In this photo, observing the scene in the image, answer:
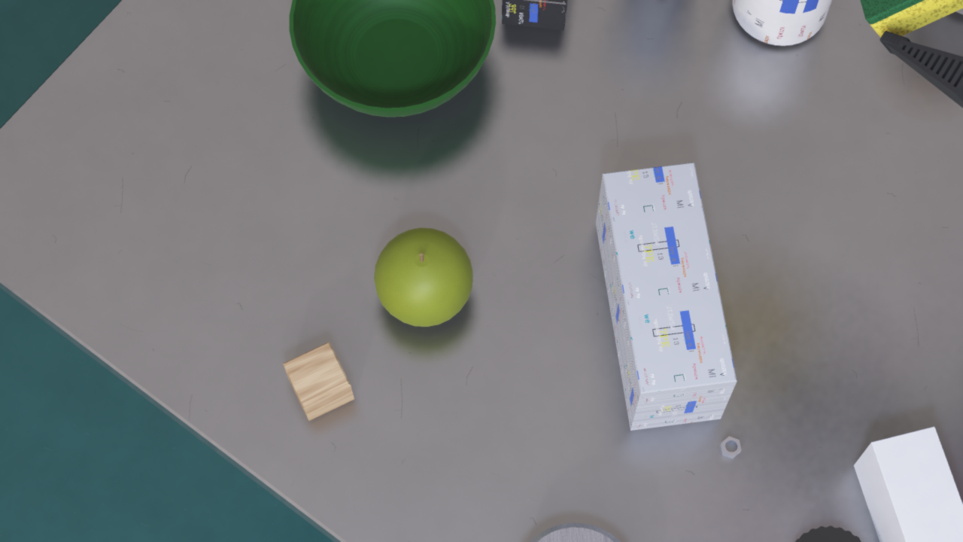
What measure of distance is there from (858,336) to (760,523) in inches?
6.22

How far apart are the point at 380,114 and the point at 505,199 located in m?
0.114

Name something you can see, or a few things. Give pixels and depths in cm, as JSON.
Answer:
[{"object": "bowl", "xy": [392, 50], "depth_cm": 130.4}, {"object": "box", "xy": [663, 296], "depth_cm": 113.6}]

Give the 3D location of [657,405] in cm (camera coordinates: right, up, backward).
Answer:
(11.9, -9.1, -114.4)

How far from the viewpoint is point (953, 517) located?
1.109 meters

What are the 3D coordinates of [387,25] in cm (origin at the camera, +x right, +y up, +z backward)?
(-7.3, 19.0, -131.2)

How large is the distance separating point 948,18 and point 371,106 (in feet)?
1.506

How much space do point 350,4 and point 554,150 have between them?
0.197 meters

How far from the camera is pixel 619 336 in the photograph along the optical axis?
1.190 m

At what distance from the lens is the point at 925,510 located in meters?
1.111

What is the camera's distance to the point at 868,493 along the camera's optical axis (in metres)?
1.164

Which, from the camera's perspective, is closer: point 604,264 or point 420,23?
point 604,264

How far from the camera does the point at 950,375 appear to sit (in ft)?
3.964

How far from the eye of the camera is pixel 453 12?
130.2 cm

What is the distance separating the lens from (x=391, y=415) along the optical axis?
120.1cm

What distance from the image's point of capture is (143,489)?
6.491 ft

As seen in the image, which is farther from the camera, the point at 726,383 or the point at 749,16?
the point at 749,16

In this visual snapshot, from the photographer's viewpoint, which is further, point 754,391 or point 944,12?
point 754,391
